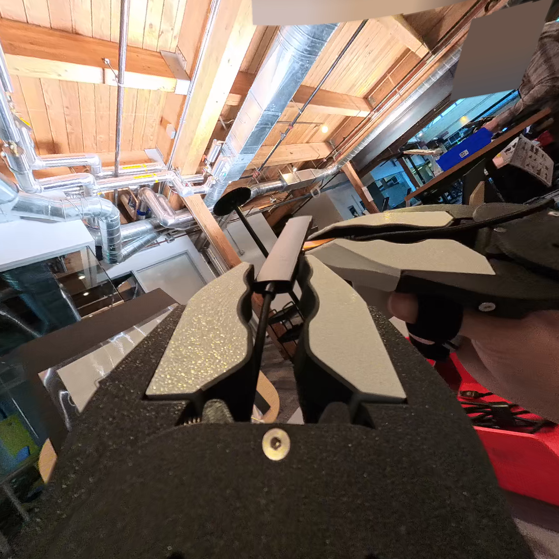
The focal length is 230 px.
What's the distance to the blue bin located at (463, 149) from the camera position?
About 149.4 centimetres.

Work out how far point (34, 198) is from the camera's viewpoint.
About 207.6 centimetres.

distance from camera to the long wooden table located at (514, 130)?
About 126.2 centimetres.

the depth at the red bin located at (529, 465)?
About 24.3 centimetres.

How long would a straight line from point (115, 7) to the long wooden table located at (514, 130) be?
About 285.7 centimetres.

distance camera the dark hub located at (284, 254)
About 14.3 centimetres.

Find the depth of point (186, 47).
About 218.8 centimetres.

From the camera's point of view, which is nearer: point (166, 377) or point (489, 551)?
Point (489, 551).

